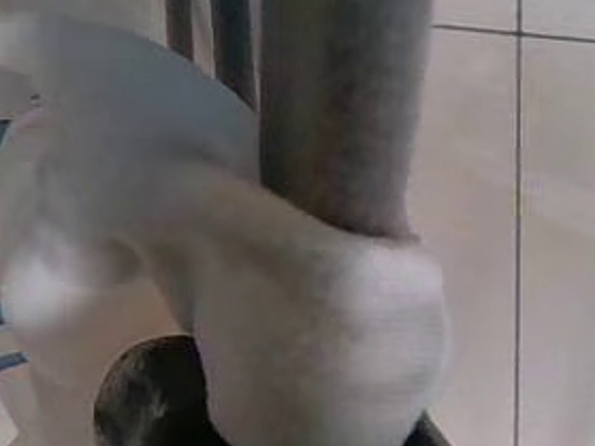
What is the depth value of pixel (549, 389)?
Pixel (549, 389) is at a depth of 33.5 in.
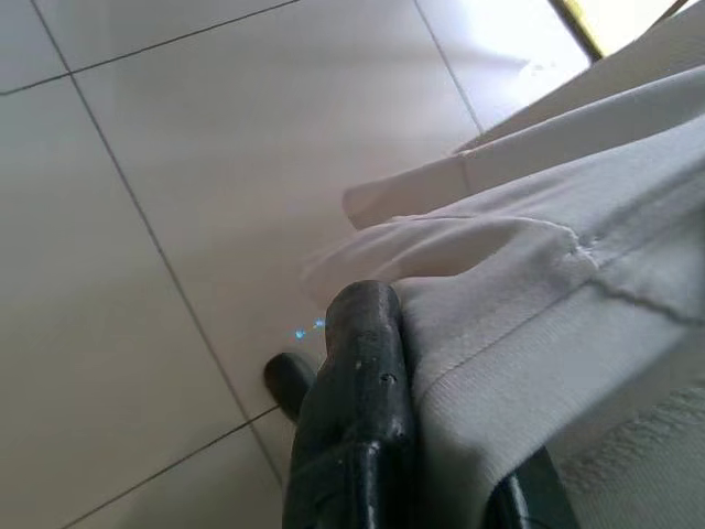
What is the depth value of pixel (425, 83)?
Pixel (425, 83) is at a depth of 31.4 in.
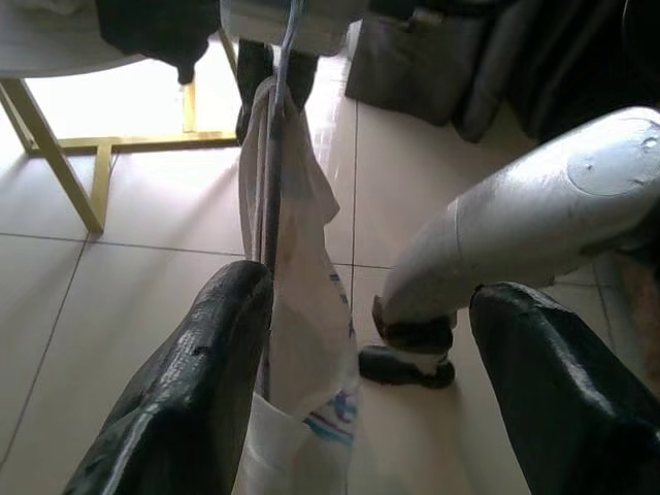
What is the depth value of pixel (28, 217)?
Pixel (28, 217) is at a depth of 34.4 in.
